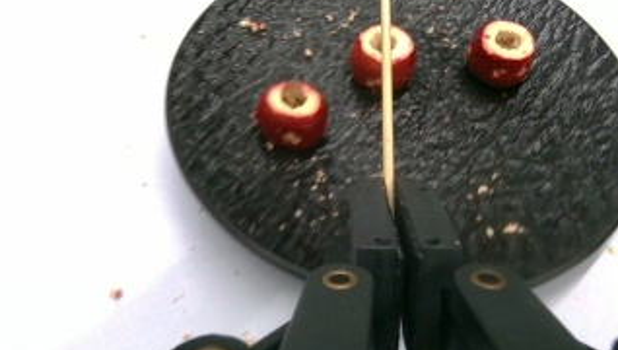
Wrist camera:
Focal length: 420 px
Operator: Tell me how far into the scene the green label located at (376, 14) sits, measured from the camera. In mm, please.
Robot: I can't tell, because I don't see any green label.
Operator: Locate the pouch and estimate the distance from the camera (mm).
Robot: This photo doesn't show any pouch.
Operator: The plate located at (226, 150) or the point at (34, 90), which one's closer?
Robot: the plate located at (226, 150)
